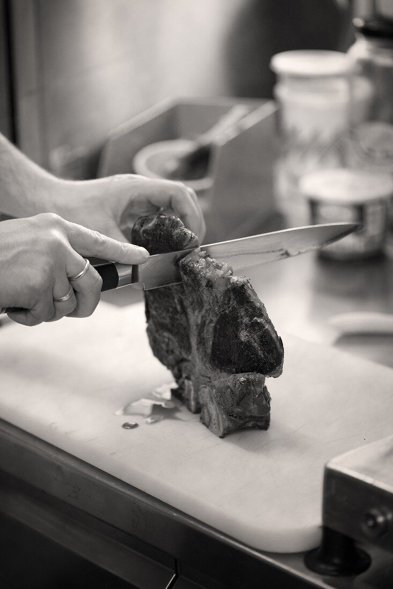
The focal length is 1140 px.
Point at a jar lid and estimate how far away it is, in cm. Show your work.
Position in the image: (311, 63)
Endpoints: (270, 63), (353, 63)
Size in pixels = 353 - 270 = 83 px
Physical size ≈ 11.3 cm
Depth = focal length · physical size / size in pixels = 1140 · 11.3 / 83 = 155.2 cm
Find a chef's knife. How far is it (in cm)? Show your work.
Position in the image: (224, 251)
Endpoints: (101, 277), (358, 227)
Size in pixels = √((358 - 101)² + (277 - 227)²) = 262 px
Physical size ≈ 23.8 cm
Depth = focal length · physical size / size in pixels = 1140 · 23.8 / 262 = 103.6 cm
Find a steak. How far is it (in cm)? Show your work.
Position in the image: (209, 333)
Endpoints: (158, 215), (252, 427)
Size in pixels = √((252 - 158)² + (427 - 215)²) = 232 px
Physical size ≈ 19.9 cm
Depth = focal length · physical size / size in pixels = 1140 · 19.9 / 232 = 97.8 cm
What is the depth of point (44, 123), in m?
1.490
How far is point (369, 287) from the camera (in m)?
1.350
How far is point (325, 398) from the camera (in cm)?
103.2
